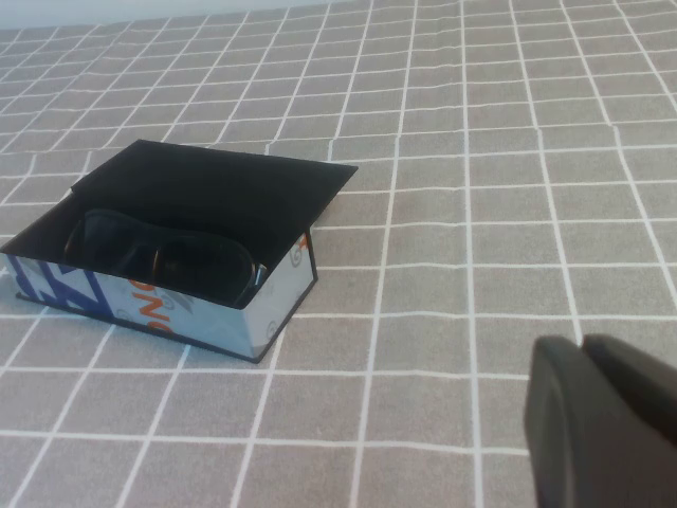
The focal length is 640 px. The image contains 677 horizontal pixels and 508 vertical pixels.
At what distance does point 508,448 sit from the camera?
28.4 centimetres

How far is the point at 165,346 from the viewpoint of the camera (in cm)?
36.2

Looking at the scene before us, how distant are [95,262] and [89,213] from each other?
0.049 metres

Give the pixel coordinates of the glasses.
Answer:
(158, 252)

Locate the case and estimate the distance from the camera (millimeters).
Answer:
[158,309], 347 millimeters

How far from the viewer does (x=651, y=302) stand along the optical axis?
1.114 feet

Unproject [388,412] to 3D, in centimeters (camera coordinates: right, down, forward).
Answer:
(2.5, 6.9, 30.7)

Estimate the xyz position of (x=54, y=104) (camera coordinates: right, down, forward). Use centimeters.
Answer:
(-28.6, -16.6, 65.7)

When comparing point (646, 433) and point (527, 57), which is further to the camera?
point (527, 57)

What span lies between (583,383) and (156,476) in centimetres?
24.7

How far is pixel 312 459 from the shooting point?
292 millimetres

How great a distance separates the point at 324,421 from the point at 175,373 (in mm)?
91

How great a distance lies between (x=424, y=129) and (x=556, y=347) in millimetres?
426

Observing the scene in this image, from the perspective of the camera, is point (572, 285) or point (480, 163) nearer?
point (572, 285)

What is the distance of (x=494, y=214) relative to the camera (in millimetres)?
416

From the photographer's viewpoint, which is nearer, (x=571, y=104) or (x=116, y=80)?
(x=571, y=104)

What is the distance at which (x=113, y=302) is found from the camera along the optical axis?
360mm

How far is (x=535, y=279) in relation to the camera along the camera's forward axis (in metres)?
0.364

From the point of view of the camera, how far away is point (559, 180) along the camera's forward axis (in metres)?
0.436
